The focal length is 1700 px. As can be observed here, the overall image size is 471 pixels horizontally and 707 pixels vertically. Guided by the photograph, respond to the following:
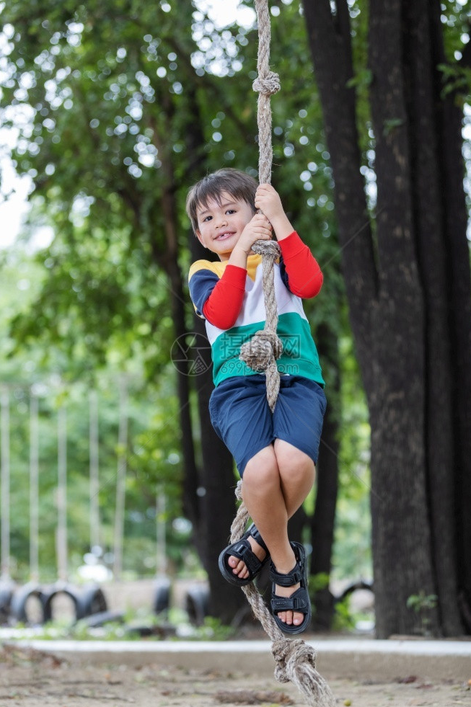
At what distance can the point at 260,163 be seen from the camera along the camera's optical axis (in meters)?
5.43

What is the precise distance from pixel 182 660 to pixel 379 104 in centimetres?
353

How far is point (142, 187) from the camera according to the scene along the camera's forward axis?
1584 centimetres

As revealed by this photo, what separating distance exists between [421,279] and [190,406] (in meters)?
6.66

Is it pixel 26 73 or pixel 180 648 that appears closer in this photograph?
pixel 180 648

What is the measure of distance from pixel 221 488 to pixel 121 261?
17.8ft

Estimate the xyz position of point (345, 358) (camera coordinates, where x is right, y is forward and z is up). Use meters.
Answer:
(1.23, 19.08, -0.06)

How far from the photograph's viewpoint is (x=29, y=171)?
16.0m

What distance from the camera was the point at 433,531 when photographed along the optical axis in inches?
388

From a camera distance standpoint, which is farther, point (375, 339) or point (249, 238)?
point (375, 339)

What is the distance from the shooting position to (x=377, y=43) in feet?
33.2

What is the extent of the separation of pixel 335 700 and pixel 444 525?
3017mm

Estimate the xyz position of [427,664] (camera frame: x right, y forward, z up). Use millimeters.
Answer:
(940, 8311, -1527)

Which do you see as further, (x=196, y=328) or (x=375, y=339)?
(x=196, y=328)

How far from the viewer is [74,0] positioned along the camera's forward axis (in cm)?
1281

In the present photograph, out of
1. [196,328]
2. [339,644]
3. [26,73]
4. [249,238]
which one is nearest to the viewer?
[249,238]

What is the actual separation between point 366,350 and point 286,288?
4.71m

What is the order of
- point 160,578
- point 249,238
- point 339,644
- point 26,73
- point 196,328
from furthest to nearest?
point 160,578
point 26,73
point 196,328
point 339,644
point 249,238

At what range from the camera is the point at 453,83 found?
34.7 ft

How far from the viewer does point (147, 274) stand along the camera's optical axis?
17.3 metres

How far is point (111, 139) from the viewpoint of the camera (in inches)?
604

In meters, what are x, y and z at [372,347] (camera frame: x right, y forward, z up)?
(0.82, 10.14, 0.04)

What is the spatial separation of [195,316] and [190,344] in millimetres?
1396
